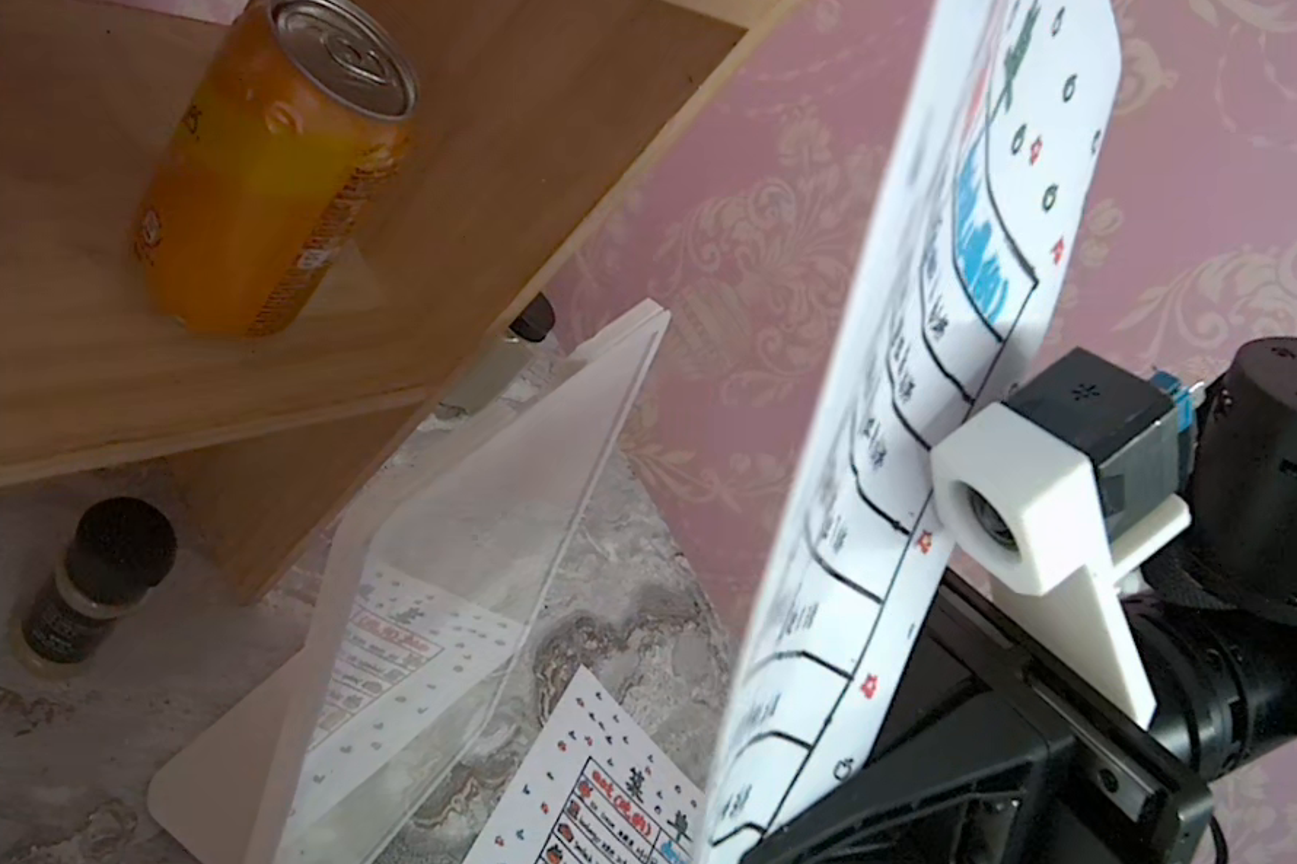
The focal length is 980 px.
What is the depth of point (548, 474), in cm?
43.0
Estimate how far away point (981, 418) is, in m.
0.229
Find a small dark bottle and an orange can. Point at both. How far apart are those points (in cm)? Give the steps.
Small dark bottle: pixel (120, 557), depth ~ 42.8 cm
Orange can: pixel (284, 150), depth ~ 31.2 cm
Offset across the image ~ 17.4 cm
Depth offset = 42.8 - 31.2 = 11.6 cm
Straight-line distance = sqrt(offset across the image**2 + depth offset**2) = sqrt(17.4**2 + 11.6**2) = 20.9 cm
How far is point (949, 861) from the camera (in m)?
0.267
